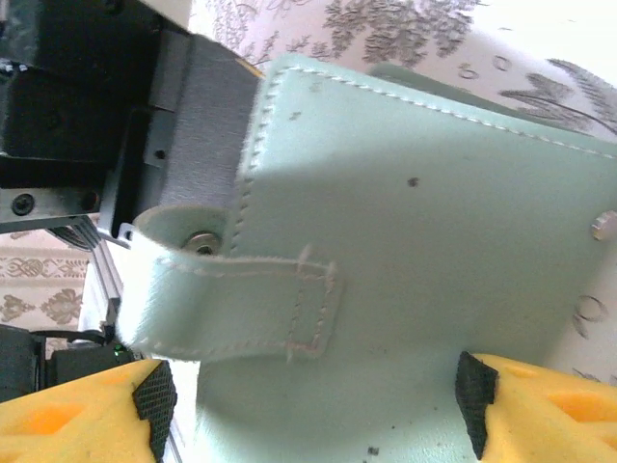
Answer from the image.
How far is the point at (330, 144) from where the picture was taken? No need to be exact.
Approx. 3in.
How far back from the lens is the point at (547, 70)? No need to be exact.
Approx. 4in.
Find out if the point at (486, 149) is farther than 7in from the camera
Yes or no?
No.
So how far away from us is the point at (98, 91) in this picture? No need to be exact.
Approx. 4in.
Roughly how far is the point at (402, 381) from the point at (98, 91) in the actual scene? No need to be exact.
Approx. 4in.
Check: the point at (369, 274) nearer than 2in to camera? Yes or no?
No.
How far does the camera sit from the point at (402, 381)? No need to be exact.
Approx. 4in.
